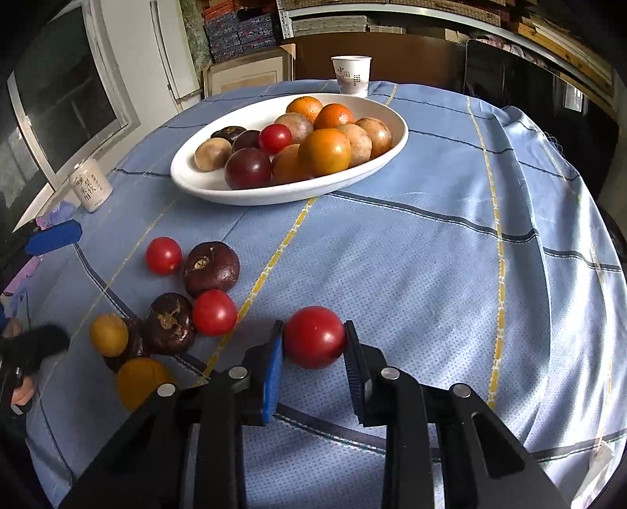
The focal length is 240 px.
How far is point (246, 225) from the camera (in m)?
0.189
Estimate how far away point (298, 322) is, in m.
0.108
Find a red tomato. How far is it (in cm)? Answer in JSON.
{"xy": [313, 337], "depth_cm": 10.2}
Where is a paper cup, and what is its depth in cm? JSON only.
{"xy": [350, 74], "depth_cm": 32.5}
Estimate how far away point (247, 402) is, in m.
0.069
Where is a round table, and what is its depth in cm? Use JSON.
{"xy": [431, 243], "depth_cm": 15.9}
